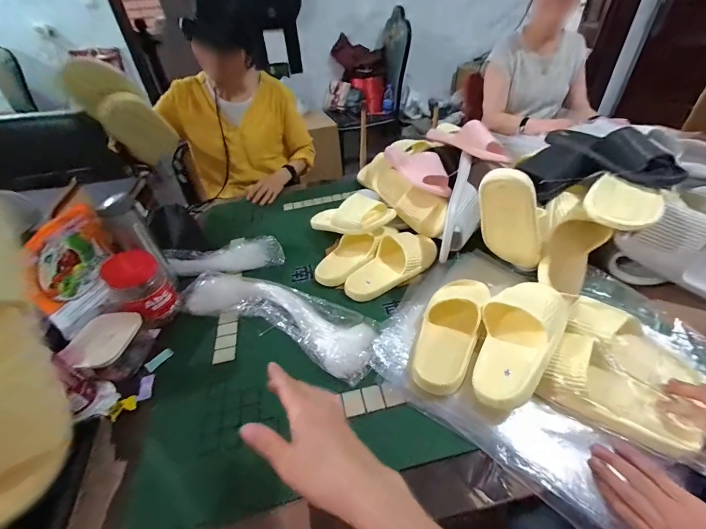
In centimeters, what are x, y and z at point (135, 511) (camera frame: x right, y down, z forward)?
(-27.3, 31.0, 40.1)

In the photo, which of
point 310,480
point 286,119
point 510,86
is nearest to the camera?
point 310,480

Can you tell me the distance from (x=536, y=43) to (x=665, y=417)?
1.36 meters

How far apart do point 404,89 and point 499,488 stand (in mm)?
2611

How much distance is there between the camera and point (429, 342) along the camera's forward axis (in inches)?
20.47

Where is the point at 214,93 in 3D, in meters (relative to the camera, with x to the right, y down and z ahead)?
(-0.457, -0.566, 1.060)

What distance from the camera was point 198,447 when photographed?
0.45 meters

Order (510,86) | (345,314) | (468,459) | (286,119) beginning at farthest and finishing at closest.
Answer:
(510,86) → (286,119) → (345,314) → (468,459)

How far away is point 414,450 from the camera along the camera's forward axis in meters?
0.43

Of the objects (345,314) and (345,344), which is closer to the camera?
(345,344)

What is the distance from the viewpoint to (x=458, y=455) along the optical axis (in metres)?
0.42

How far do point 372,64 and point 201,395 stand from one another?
2505 mm

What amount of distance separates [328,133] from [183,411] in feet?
5.12

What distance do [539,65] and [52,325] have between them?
1.69m

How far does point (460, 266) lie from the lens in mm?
669

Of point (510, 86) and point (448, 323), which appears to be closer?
point (448, 323)

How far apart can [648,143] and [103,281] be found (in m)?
1.06

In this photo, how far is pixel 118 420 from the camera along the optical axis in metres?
0.49

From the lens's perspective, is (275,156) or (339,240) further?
(275,156)

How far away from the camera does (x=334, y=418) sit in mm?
279

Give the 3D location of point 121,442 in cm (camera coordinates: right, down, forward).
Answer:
(-33.5, 25.8, 46.3)

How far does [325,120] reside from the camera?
86.25 inches

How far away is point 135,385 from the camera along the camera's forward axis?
1.773ft
